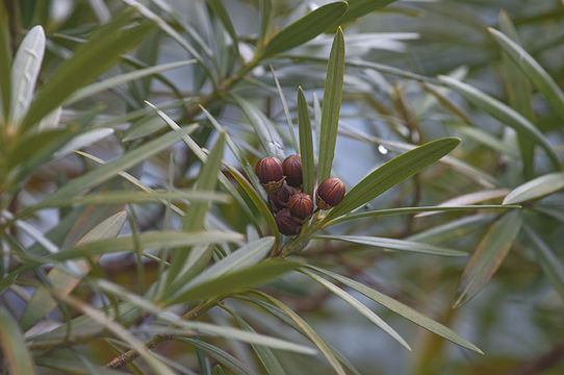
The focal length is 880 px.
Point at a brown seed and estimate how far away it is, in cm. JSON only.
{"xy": [270, 174], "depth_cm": 33.1}
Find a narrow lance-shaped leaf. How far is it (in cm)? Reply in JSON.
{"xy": [130, 245], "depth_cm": 27.1}
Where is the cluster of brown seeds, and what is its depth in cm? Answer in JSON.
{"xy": [293, 193], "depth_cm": 34.2}
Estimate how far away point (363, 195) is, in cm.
32.7
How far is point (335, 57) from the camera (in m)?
0.32
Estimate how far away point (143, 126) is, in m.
0.35
